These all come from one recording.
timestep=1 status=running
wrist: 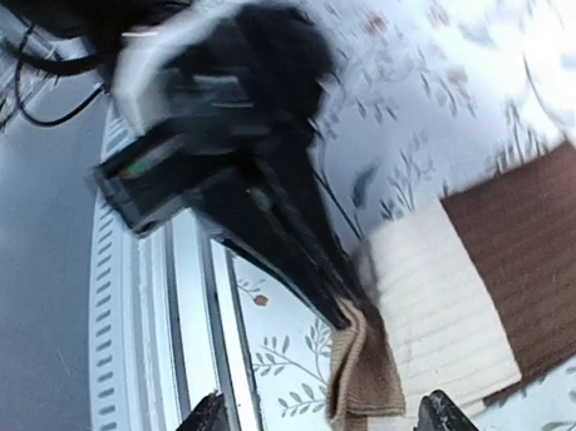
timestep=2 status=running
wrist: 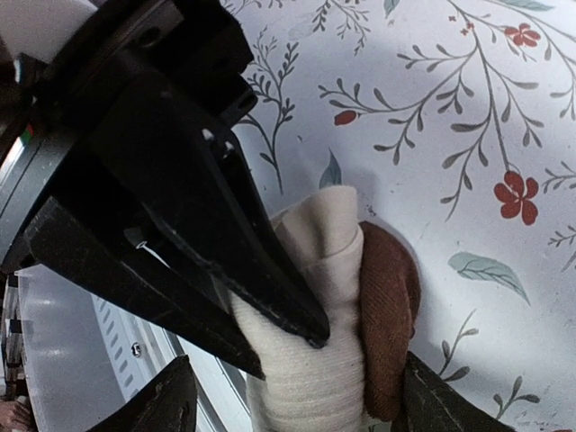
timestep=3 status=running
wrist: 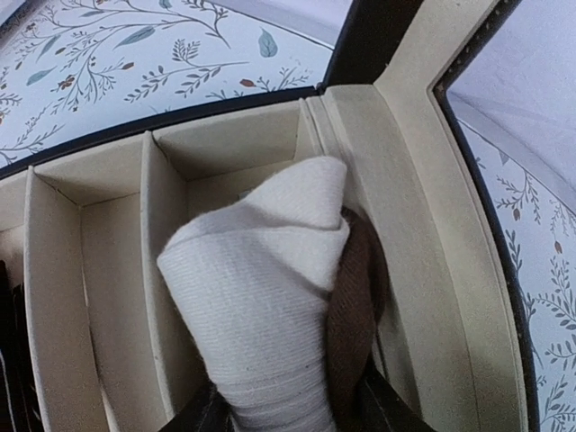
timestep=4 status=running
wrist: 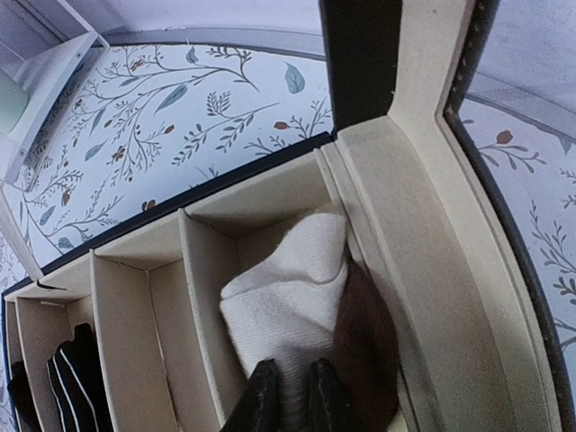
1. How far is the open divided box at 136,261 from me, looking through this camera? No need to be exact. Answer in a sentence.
I'd say 0.15 m.
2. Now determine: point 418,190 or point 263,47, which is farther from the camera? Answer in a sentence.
Point 263,47 sits farther back.
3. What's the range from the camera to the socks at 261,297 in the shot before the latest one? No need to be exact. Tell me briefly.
Approximately 0.07 m.
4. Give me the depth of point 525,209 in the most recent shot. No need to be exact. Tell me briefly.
Roughly 0.12 m from the viewpoint.
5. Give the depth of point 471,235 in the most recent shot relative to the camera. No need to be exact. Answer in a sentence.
It's 0.07 m away.
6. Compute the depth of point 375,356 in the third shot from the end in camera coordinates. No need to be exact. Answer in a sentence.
Its depth is about 0.08 m.
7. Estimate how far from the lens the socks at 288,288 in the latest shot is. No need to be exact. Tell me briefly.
Approximately 0.09 m.
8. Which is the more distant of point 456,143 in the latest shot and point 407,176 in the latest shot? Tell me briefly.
Looks like point 407,176 in the latest shot.
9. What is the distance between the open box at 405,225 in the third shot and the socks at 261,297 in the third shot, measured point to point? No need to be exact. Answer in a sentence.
It comes to 0.05 m.
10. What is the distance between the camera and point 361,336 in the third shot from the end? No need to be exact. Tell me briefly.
About 0.09 m.
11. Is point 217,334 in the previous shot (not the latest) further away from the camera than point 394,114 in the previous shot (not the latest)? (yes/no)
No
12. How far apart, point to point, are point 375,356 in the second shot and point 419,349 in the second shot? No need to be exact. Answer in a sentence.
They're about 0.02 m apart.
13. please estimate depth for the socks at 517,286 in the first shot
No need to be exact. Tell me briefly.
Around 0.14 m.
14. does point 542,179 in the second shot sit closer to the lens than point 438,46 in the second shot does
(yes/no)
Yes
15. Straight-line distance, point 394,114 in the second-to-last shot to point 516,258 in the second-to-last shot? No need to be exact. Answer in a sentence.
They're about 0.12 m apart.
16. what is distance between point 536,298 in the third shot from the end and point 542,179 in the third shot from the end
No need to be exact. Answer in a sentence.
I get 0.04 m.
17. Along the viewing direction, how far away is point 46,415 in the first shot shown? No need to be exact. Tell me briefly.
0.26 m.
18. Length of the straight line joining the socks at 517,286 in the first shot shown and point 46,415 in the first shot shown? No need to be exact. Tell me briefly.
Roughly 0.32 m in a straight line.
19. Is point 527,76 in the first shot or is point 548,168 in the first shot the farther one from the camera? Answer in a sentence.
Point 527,76 in the first shot, it's more distant.
